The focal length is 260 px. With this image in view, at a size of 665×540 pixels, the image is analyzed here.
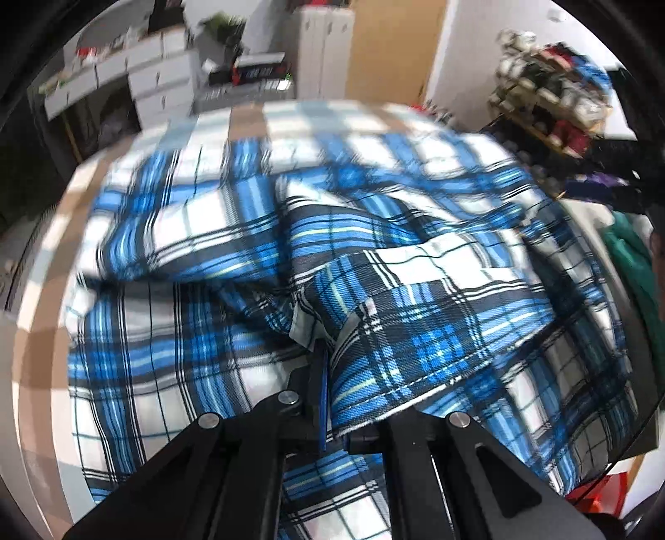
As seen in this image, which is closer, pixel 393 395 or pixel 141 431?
pixel 393 395

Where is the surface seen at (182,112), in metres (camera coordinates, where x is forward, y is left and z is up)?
(0.896, 0.750, 0.857)

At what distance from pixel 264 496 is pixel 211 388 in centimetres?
11.4

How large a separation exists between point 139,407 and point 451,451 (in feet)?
0.581

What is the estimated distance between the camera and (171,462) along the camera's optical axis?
4.3 cm

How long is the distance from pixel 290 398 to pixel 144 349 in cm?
13.3

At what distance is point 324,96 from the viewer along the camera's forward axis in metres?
1.052

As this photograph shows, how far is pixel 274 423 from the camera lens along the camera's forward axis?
6.4cm

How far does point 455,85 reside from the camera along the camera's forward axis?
1374 millimetres

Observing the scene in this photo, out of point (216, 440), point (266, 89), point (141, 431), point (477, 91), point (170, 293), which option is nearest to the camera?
point (216, 440)

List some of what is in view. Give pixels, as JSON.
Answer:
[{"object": "checked table", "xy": [38, 316]}]

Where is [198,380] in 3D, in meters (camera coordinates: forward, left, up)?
(0.136, 0.084, -0.060)

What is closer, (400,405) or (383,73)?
(400,405)

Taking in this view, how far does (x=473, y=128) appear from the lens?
4.593ft

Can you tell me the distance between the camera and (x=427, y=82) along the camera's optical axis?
4.895 ft

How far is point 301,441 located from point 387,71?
2.139 meters

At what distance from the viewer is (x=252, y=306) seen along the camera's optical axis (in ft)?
0.473

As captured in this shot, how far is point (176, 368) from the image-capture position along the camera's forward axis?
0.451 ft
